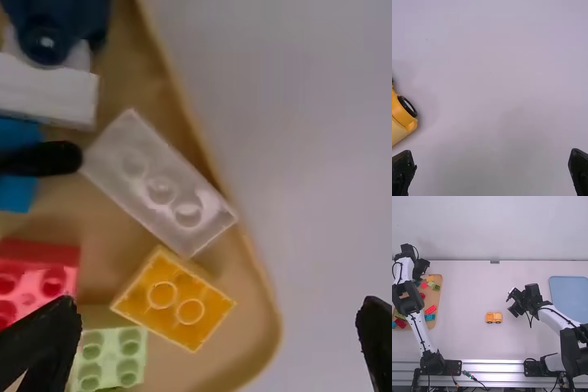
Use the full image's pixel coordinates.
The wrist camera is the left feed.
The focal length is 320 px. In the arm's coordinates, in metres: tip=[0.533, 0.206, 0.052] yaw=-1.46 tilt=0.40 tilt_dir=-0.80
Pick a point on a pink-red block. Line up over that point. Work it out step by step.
Pink-red block: pixel (27, 283)
Where the gripper would land: (180, 254)
Offset right in the image ≈ -0.061 m
Offset up in the image ≈ -0.003 m
Image right, in the arm's axes = (cos(yaw), sin(yaw)) = (cos(-1.46), sin(-1.46)) = (0.111, -0.994)
Image up, in the arm's axes = (-sin(yaw), cos(yaw)) = (0.994, 0.111)
Move = offset right × image right + offset up × image up = -0.061 × (0.111, -0.994) + (-0.003) × (0.994, 0.111) = (-0.010, 0.060) m
Goal = tip + move = (0.533, 0.206) + (-0.010, 0.060) = (0.523, 0.266) m
Distance to move = √((-0.010)² + 0.060²) = 0.061 m
Already lined up (within 0.02 m)? 0.061 ≥ 0.02, so no
